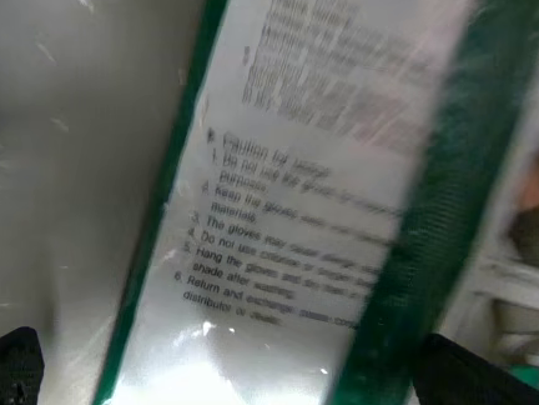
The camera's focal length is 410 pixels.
TCP to the green packet, side/vertical/depth components? A rough figure will do.
=> Right: 30 mm, up: 56 mm, forward: 26 mm.
